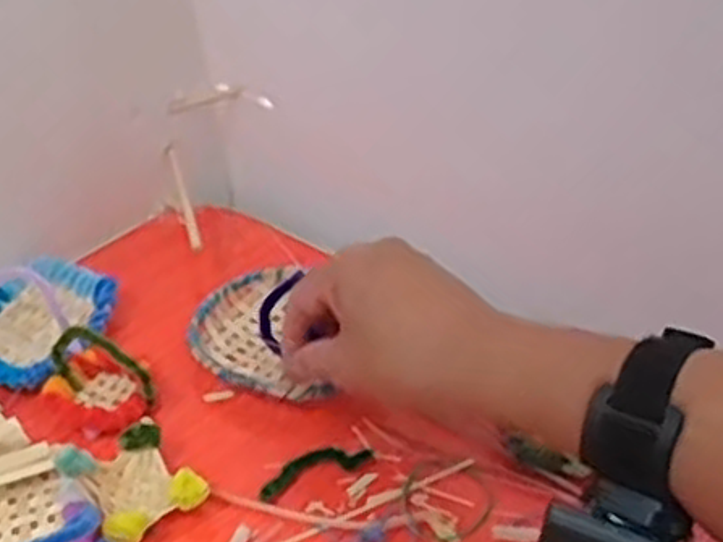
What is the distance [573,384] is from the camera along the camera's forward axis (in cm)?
41.2

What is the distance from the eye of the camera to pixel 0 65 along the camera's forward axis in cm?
60.9

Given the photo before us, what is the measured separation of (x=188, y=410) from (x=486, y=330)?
8.07 inches

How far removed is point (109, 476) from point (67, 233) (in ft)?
0.65

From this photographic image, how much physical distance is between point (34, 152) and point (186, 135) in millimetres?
140

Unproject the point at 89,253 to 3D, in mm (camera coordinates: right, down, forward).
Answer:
(-170, -11, 652)

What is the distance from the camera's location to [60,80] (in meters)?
0.63

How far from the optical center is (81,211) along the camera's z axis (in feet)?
2.15

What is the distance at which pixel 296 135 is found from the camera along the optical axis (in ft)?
2.30

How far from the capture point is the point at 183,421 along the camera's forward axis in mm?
561

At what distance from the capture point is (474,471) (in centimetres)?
52.6

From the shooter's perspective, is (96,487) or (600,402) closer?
(600,402)

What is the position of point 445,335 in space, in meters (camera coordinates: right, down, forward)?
(0.034, 0.027, 0.427)

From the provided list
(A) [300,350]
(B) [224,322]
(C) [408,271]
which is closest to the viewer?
(C) [408,271]

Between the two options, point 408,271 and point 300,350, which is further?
point 300,350

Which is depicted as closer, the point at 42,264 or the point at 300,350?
the point at 300,350

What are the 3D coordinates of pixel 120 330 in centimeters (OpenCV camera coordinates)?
(-14.6, 3.6, 63.2)

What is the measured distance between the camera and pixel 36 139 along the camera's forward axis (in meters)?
0.63

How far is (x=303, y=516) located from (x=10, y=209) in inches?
10.79

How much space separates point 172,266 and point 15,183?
0.11m

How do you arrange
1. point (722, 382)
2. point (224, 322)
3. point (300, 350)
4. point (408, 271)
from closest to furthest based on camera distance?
point (722, 382) → point (408, 271) → point (300, 350) → point (224, 322)

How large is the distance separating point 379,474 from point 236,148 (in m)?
0.31

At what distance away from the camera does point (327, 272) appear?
1.586 feet
